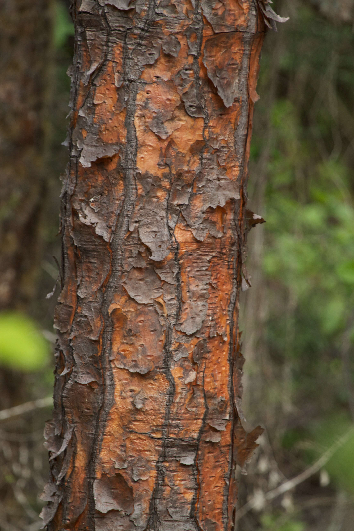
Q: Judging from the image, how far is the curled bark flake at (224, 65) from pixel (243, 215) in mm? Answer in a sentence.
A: The segment joining the curled bark flake at (224, 65) and pixel (243, 215) has a length of 168 mm.
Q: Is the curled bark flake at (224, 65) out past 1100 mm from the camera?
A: no
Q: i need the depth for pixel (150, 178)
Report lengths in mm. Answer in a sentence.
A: Measured from the camera, pixel (150, 178) is 763 mm away.
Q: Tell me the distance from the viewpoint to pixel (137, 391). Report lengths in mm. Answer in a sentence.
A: The camera is separated from pixel (137, 391) by 770 mm.
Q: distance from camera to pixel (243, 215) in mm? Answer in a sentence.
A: From the lens, pixel (243, 215) is about 808 mm away.
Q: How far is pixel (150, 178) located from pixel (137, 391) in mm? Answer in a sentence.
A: The Euclidean distance from pixel (150, 178) to pixel (137, 391) measures 232 mm.
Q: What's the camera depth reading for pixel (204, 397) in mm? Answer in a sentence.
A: The camera is separated from pixel (204, 397) by 781 mm.
